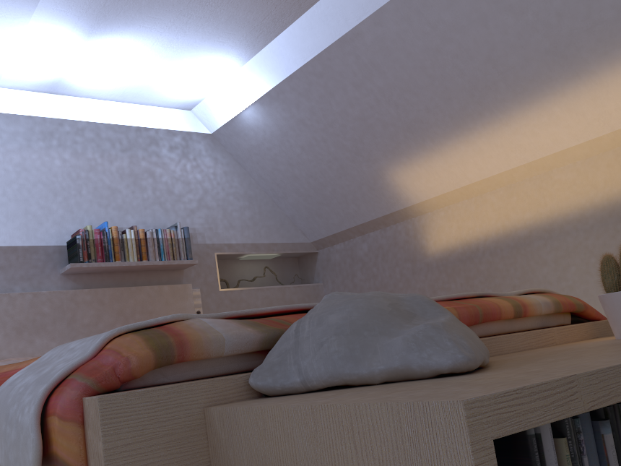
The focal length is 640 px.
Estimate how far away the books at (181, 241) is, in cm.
462.3
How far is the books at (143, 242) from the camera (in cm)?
444.8
